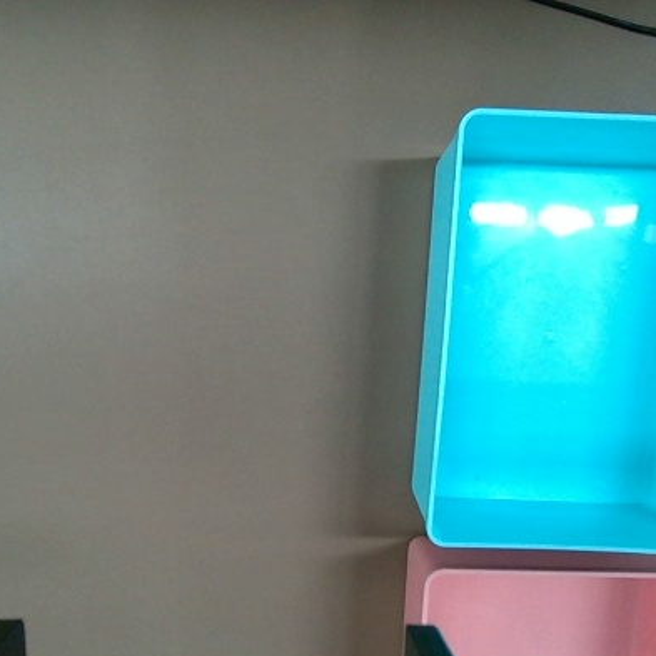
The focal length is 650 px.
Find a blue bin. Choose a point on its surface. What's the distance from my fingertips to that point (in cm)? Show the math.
Where the fingertips would meet: pixel (220, 638), depth ≈ 16.4 cm
Blue bin: pixel (605, 257), depth ≈ 56.0 cm
Ahead = object depth - fingertip depth = 56.0 - 16.4 = 39.6 cm
Right of the fingertips ≈ 31.0 cm
Down from the fingertips ≈ -18.7 cm
Distance = √(ahead² + right² + down²) = √(39.6² + 31.0² + (-18.7)²) = 53.7 cm
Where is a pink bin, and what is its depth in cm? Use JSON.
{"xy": [598, 646], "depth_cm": 60.2}
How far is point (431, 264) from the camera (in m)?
0.544
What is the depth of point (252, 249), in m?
0.559
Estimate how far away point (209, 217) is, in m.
0.556
